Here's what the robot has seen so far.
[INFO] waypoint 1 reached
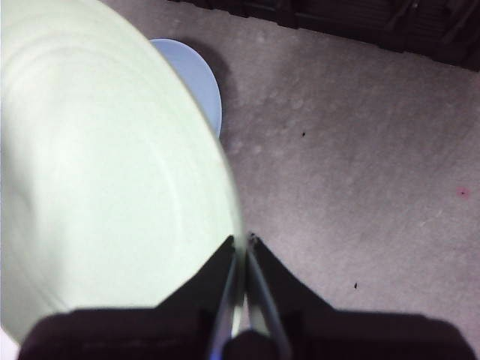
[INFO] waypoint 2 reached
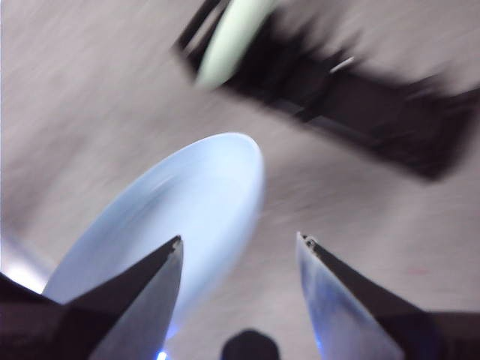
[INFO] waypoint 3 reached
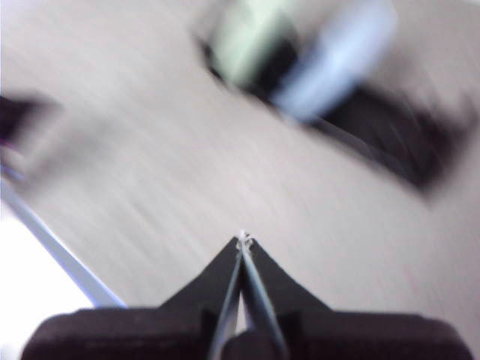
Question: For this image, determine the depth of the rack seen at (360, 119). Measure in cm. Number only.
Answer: 52.6

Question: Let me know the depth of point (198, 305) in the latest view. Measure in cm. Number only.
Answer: 8.0

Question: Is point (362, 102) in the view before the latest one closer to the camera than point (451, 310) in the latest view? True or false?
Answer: False

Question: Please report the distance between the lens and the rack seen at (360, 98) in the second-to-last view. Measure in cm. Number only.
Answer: 48.3

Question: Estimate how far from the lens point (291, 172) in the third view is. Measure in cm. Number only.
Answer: 50.7

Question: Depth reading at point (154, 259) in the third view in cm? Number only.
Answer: 46.8

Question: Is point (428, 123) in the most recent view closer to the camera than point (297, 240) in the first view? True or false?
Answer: False

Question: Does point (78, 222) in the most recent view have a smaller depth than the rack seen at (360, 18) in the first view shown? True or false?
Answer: False

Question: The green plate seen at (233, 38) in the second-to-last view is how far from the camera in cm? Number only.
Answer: 37.7

